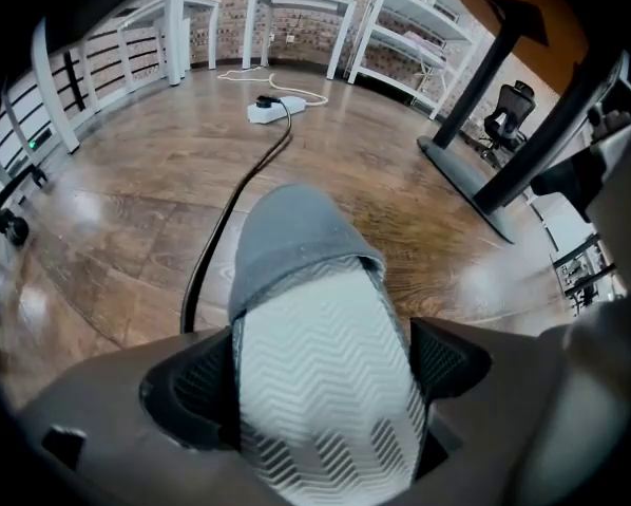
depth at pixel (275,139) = 277 mm
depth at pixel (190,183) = 190 mm
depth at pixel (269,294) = 102 mm
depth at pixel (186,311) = 118 mm
